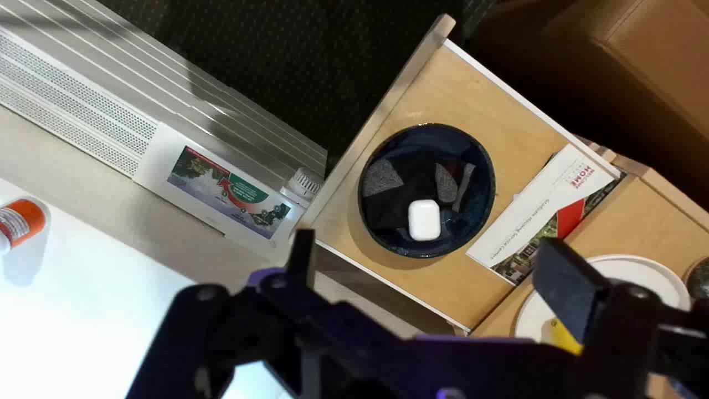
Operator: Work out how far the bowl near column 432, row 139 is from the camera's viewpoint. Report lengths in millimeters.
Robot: 579 mm
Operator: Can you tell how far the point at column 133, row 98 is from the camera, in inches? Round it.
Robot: 27 in
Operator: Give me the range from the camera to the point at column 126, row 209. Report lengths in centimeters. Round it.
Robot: 63 cm
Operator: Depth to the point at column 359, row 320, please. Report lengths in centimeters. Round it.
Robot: 9 cm
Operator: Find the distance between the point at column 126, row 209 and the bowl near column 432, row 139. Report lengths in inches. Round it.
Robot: 19 in
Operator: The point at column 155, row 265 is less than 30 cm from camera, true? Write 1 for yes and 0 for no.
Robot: 0
